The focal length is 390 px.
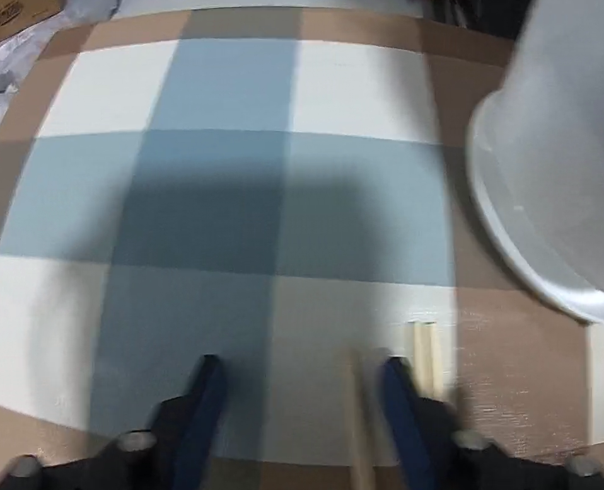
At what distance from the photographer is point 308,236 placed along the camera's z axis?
0.139m

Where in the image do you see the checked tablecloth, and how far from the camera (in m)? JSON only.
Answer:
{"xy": [202, 196], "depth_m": 0.145}

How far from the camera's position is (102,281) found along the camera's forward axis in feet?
0.431

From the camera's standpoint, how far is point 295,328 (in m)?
0.127

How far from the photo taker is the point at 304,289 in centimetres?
13.2

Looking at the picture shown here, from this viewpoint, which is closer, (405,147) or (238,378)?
(238,378)

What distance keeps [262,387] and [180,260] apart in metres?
0.053

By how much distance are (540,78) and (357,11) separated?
135 mm

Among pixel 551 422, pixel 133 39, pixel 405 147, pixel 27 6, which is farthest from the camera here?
pixel 27 6

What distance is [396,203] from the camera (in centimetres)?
14.5

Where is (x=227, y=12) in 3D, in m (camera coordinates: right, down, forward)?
(-0.042, -0.132, 0.188)

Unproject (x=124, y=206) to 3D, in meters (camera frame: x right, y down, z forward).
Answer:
(-0.070, -0.016, 0.143)

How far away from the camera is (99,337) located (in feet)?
0.406

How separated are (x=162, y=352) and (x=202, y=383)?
0.105ft

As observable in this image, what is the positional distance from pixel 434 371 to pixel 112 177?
145 mm

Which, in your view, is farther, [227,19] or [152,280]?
[227,19]

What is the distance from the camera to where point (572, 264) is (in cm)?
11.0

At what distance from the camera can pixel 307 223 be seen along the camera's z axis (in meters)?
0.141
